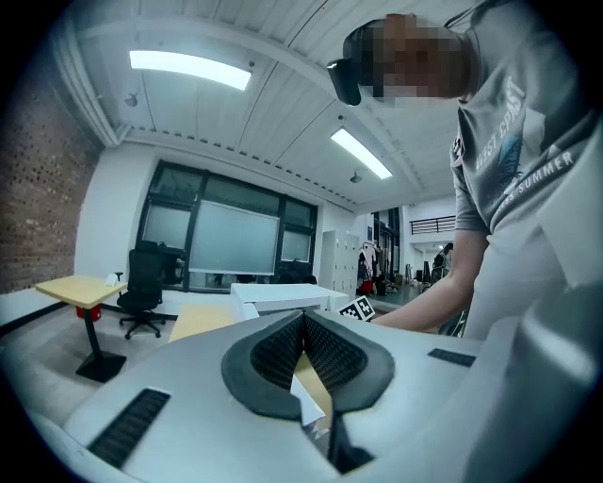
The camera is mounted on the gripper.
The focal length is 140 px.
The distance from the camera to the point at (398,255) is 498 cm.
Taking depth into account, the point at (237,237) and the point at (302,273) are 168 cm apart.
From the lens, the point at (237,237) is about 267 cm away.
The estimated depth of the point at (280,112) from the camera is 144 cm.
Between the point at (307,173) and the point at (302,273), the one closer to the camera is the point at (302,273).
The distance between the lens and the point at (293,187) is 296 cm.
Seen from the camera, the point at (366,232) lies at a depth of 446 cm.
